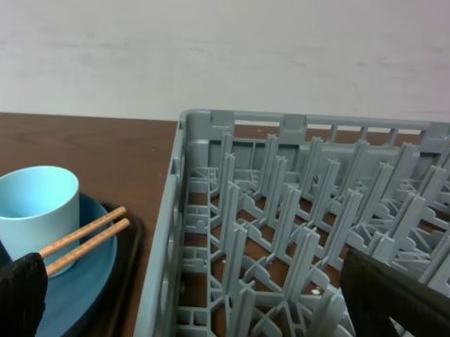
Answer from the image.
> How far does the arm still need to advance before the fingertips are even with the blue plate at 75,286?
approximately 13.0 cm
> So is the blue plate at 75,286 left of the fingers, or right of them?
left
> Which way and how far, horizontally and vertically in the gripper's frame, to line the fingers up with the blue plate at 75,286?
10.1 cm to the left, 14.0 cm down
